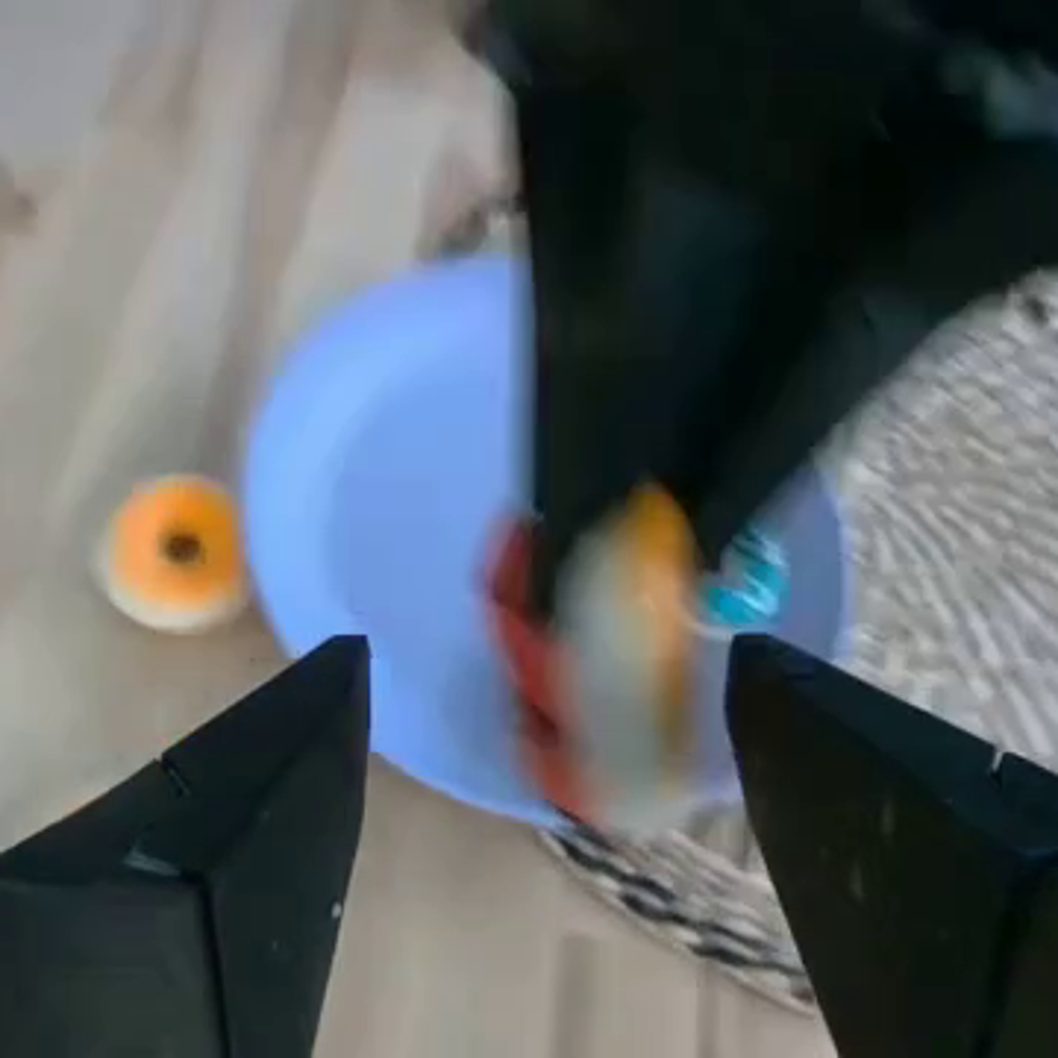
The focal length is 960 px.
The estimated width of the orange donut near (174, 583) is 4.1cm.
